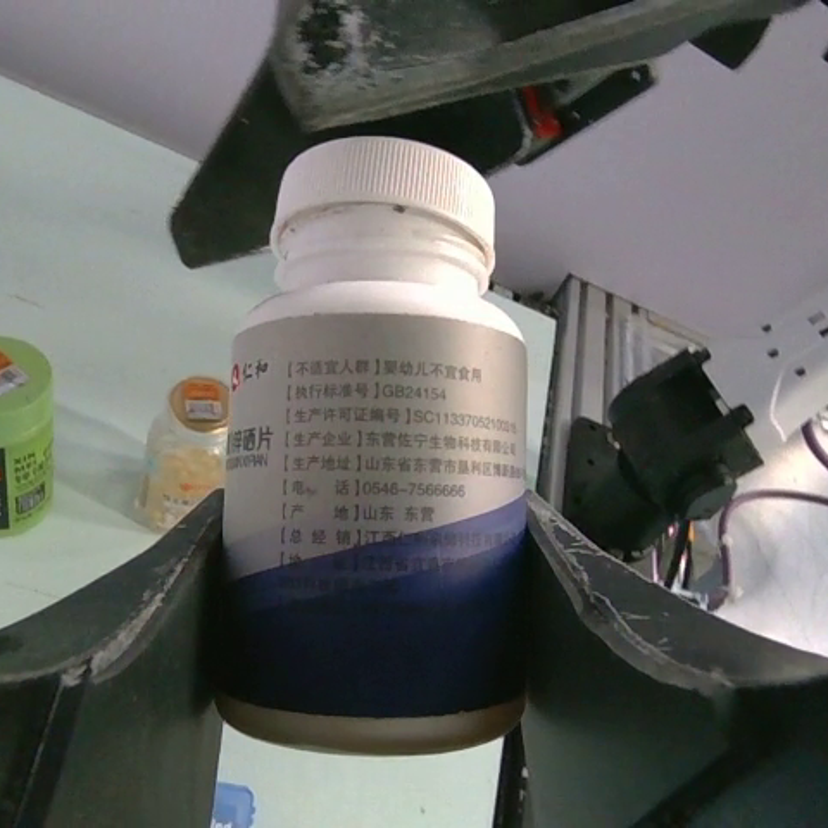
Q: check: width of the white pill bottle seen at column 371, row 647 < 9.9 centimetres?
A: yes
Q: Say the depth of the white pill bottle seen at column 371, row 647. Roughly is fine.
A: roughly 11 centimetres
